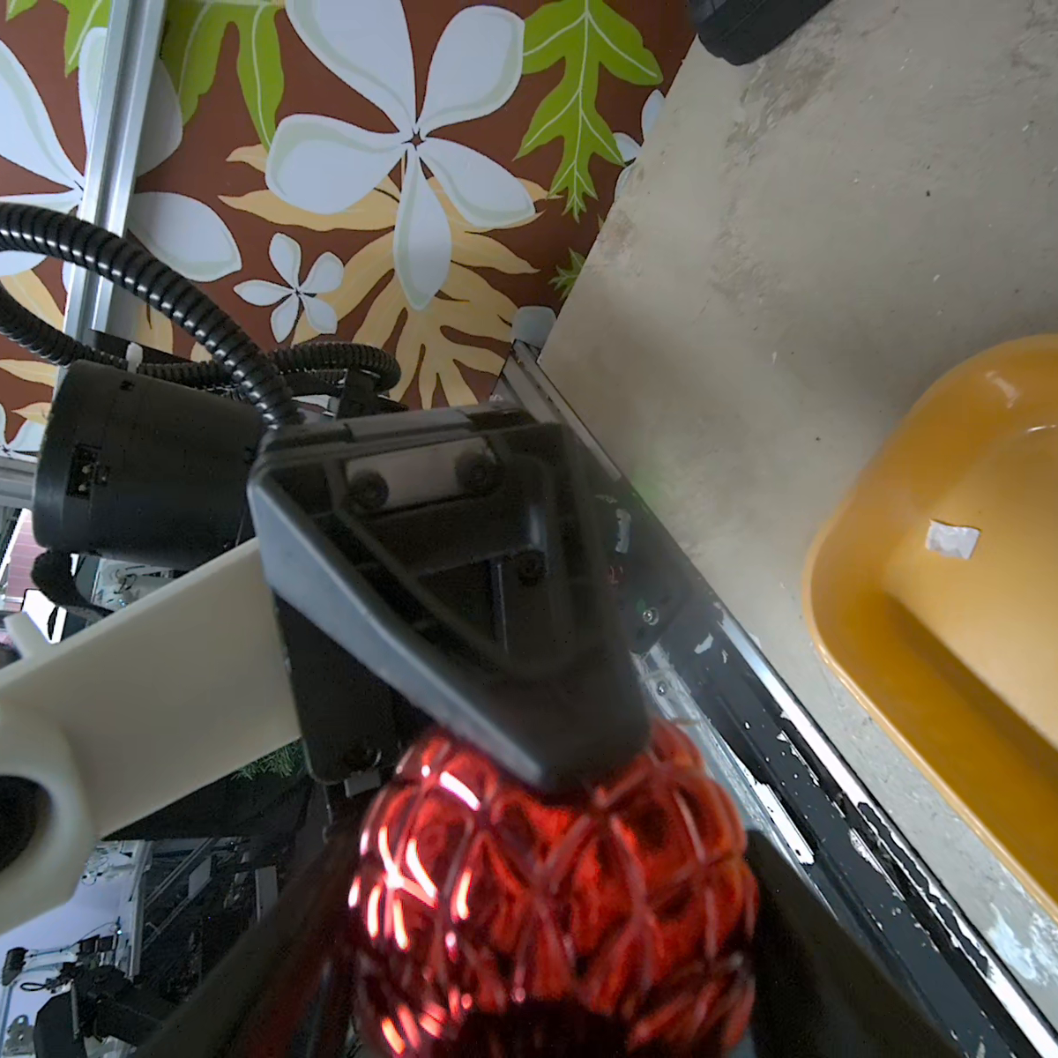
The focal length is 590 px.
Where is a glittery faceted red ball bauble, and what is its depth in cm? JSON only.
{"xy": [555, 923], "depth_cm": 6.4}
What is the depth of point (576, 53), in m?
0.570
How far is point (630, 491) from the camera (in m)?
0.519
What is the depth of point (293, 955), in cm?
7.2
